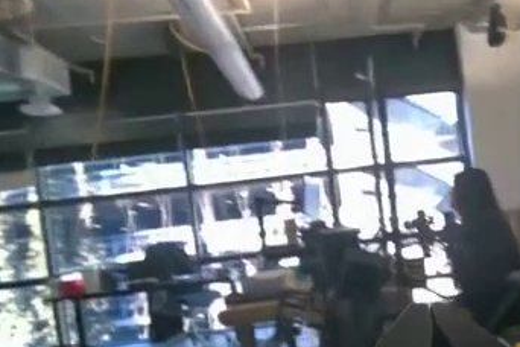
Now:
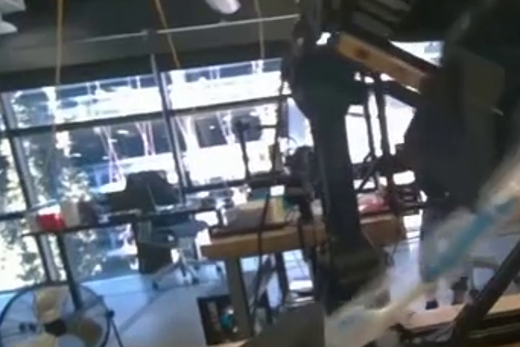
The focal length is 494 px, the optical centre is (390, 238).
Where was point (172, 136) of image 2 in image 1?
[192, 209]
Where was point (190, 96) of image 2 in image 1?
[211, 173]
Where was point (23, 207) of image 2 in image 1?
[44, 274]
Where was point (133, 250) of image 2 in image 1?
[143, 320]
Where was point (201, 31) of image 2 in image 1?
[227, 114]
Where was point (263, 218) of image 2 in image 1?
[278, 286]
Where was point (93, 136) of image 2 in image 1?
[114, 208]
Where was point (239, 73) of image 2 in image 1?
[257, 152]
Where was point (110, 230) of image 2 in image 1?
[121, 300]
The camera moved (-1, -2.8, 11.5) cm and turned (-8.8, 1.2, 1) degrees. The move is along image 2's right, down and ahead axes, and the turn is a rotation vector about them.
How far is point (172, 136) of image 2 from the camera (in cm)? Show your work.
In image 1: (192, 209)
Lens distortion: small
With the camera's turn undone = (192, 209) rotated by (8.8, -1.2, -1) degrees = (174, 135)
Disparity in x = 174 - 172 = 2 px, too small to triangulate
Depth by eye ≈ 416.5 cm
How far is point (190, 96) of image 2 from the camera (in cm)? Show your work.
In image 1: (211, 173)
Lens distortion: small
With the camera's turn undone = (211, 173) rotated by (8.8, -1.2, -1) degrees = (191, 96)
Disparity in x = 191 - 190 = 1 px, too small to triangulate
Depth by eye ≈ 415.3 cm
